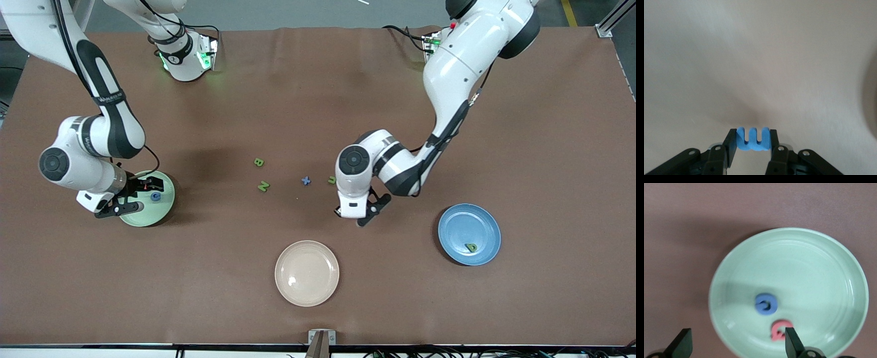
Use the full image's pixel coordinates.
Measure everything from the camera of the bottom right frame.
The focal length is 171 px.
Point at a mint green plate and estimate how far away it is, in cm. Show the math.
Position in the image: (837, 259)
Edge pixels: (710, 316), (866, 278)
Size in the image = sqrt((866 - 710)**2 + (316 - 278)**2) = 161 px
True size ~ 19.6 cm
Distance = focal length * true size / size in the image = 171 * 19.6 / 161 = 20.8 cm
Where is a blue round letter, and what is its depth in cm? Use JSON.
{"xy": [765, 303], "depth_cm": 23.4}
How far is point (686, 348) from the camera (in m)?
0.138
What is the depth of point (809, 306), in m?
0.235
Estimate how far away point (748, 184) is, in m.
0.203
